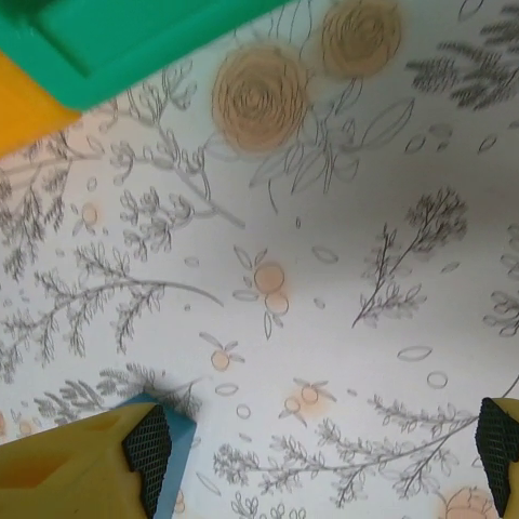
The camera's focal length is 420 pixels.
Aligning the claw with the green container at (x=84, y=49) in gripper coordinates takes 71 millimeters left and 76 millimeters up.
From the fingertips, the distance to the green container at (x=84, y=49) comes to 127 millimeters.
